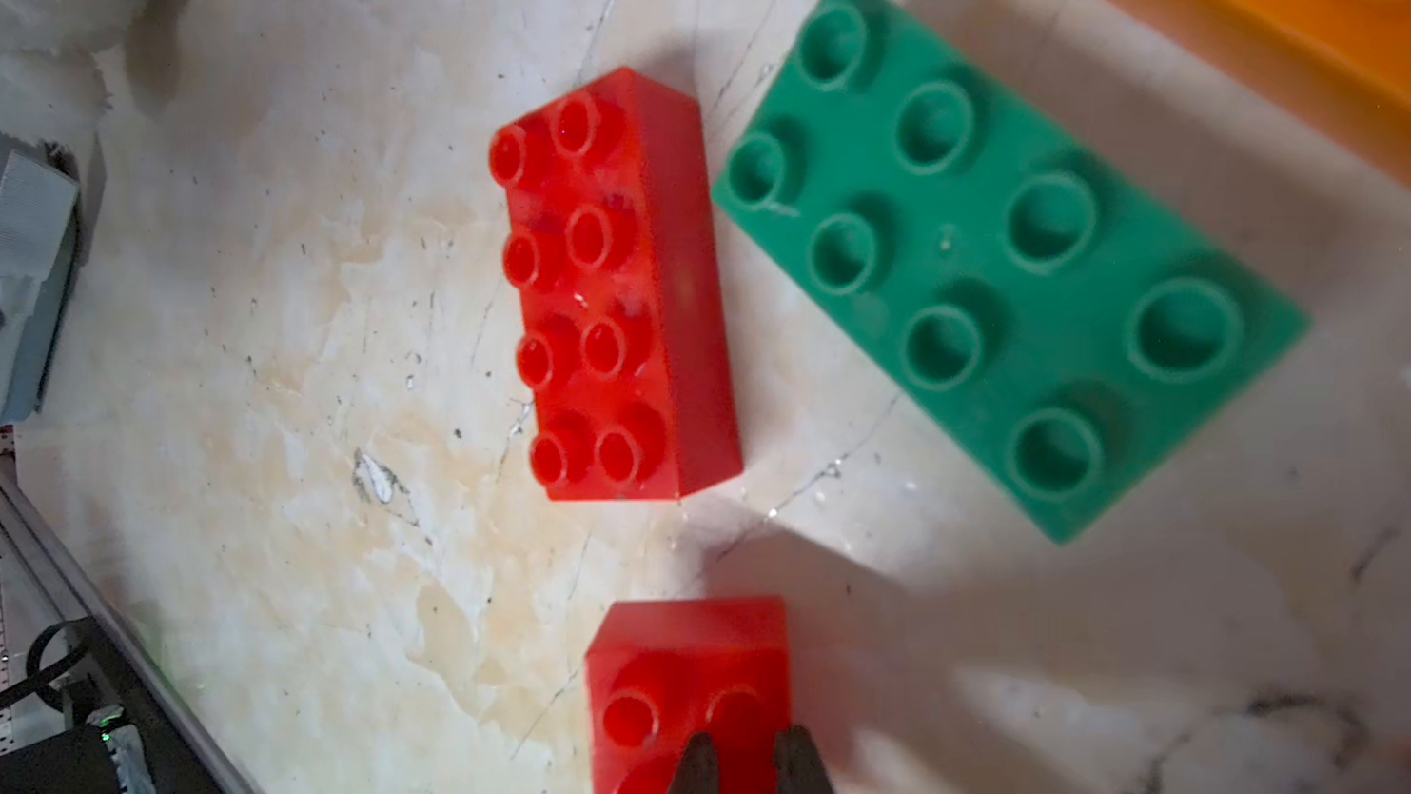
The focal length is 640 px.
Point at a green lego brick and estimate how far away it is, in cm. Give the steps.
Pixel: (1039, 300)
Edge pixels: (759, 109), (1190, 433)
Span in pixels = sqrt((1190 - 759)^2 + (433 - 109)^2) = 539 px
Physical span ≈ 6.3 cm
Depth = focal length * physical span / span in pixels = 640 * 6.3 / 539 = 7.5 cm
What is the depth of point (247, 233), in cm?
21.5
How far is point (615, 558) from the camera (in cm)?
14.0
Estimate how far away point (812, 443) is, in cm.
11.2
